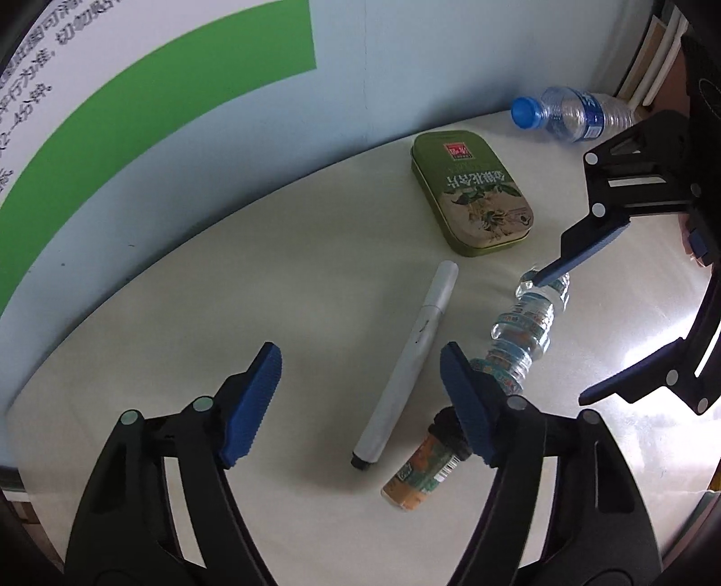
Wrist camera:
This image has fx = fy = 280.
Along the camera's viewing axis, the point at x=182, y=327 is 15.9 centimetres out.
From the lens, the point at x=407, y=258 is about 17.8 centimetres away.
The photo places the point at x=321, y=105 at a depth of 18.1 centimetres.
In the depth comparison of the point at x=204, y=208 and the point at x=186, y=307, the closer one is the point at x=186, y=307.
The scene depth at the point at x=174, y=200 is 17.5 centimetres.
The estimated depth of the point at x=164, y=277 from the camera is 17.4 centimetres.
